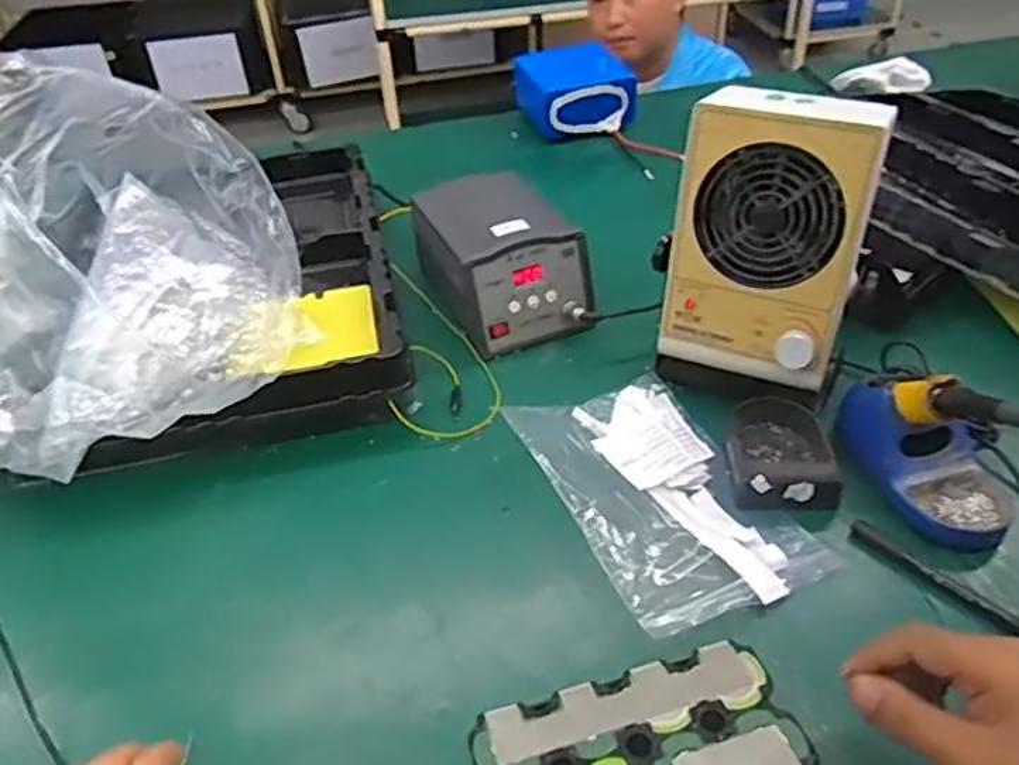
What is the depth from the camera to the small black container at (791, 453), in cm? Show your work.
Opposite edges: (726, 454), (834, 454)
Real span parallel to the image plane ≈ 8.9 cm
Span in the image = 834 − 726 = 108 px
Focal length ≈ 810 px
Distance = focal length × real span / span in the image = 810 × 8.9 / 108 = 66.8 cm
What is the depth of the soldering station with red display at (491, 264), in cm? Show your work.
Opposite edges: (473, 174), (525, 348)
Real span parallel to the image plane ≈ 18.8 cm
Span in the image = √((525 − 473)² + (348 − 174)²) = 182 px
Distance = focal length × real span / span in the image = 810 × 18.8 / 182 = 83.7 cm
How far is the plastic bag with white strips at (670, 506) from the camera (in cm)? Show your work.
Opposite edges: (503, 408), (839, 563)
Real span parallel to the image plane ≈ 28.9 cm
Span in the image = √((839 − 503)² + (563 − 408)²) = 370 px
Distance = focal length × real span / span in the image = 810 × 28.9 / 370 = 63.3 cm
